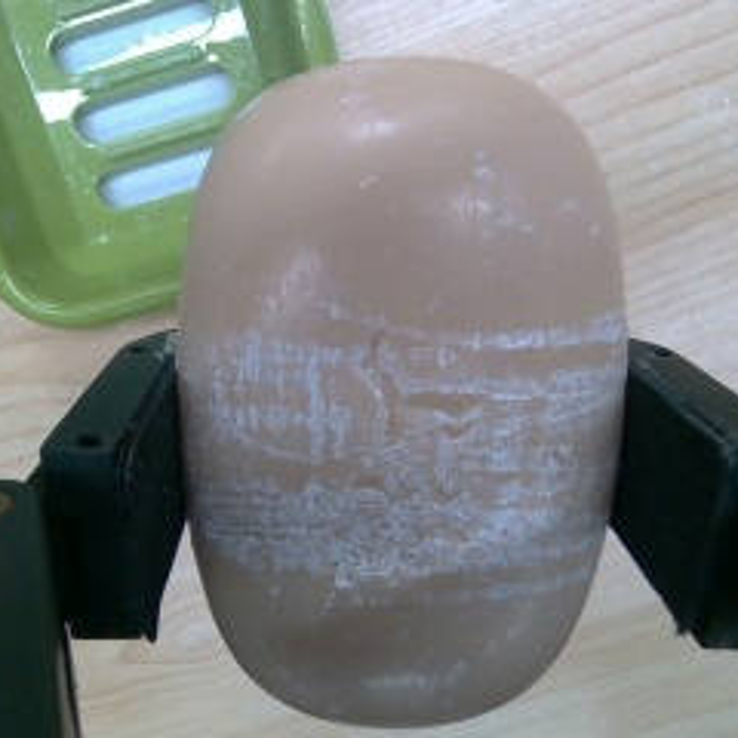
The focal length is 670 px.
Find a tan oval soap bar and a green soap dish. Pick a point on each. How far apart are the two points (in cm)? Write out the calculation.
Tan oval soap bar: pixel (401, 318), depth ≈ 6.7 cm
Green soap dish: pixel (81, 96), depth ≈ 17.3 cm
Difference across the image ≈ 9.7 cm
Depth difference = 17.3 - 6.7 = 10.6 cm
Distance = √(difference across the image² + depth difference²) = √(9.7² + 10.6²) = 14.4 cm
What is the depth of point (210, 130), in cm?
17.7
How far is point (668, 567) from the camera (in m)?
0.076
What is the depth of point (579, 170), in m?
0.072
